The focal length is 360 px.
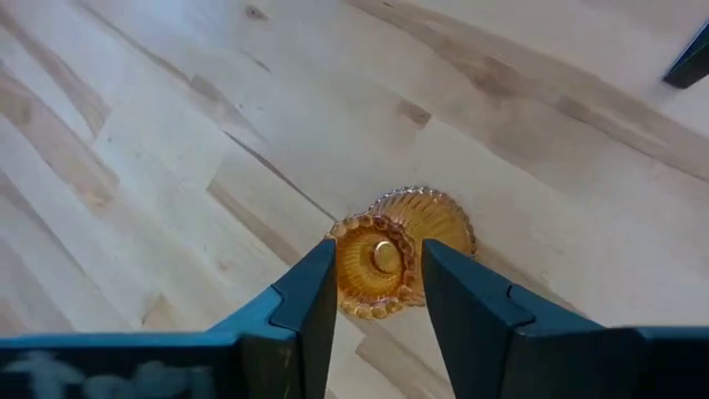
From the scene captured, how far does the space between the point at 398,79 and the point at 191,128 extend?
165mm

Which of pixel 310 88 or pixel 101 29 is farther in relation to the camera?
pixel 101 29

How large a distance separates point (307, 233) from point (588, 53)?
19.1cm

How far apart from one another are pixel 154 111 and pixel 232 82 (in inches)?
3.11

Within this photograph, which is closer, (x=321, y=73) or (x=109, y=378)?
(x=109, y=378)

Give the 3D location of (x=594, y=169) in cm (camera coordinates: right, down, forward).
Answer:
(12.4, -1.5, 18.4)

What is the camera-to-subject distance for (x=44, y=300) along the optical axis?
331 millimetres

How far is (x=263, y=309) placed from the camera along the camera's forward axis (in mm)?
64

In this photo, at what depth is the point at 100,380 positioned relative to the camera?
0.115 feet

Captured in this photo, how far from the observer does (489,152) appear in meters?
0.203

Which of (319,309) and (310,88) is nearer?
(319,309)

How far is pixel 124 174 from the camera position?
0.995 feet

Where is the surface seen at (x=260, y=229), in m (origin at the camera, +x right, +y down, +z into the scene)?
(-0.064, 0.022, 0.253)

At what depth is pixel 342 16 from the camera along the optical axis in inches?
9.41

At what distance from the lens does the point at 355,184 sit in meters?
0.230

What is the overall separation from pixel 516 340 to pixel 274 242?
206mm

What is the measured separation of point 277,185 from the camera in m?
0.250
